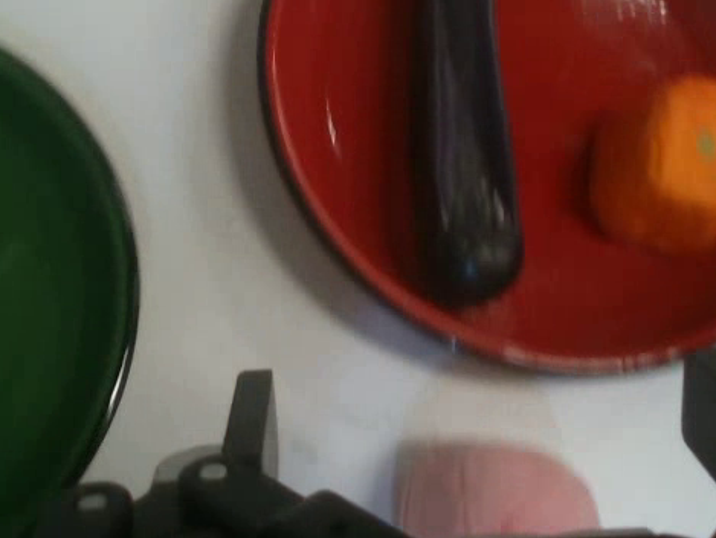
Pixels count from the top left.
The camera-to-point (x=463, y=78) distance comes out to 0.36 m.
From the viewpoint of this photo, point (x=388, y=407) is 0.37 m away.
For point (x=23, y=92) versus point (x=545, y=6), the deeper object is point (x=545, y=6).
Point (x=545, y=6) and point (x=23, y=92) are 0.23 m apart.
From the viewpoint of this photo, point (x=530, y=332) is 0.38 m away.
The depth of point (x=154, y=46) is 0.38 m.
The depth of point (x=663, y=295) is 0.39 m.
